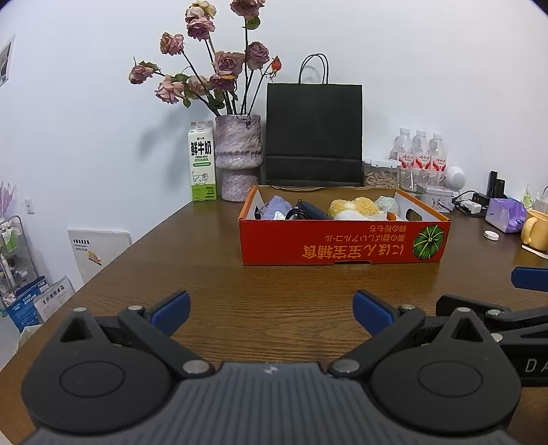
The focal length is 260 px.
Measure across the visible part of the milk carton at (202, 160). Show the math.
Actual size ≈ 7.2 cm
Edges: (189, 161), (214, 160)
Size in the image = sqrt((214 - 189)^2 + (161 - 160)^2) = 25 px
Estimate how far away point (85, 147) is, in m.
0.824
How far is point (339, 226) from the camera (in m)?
0.340
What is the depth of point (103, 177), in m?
0.863
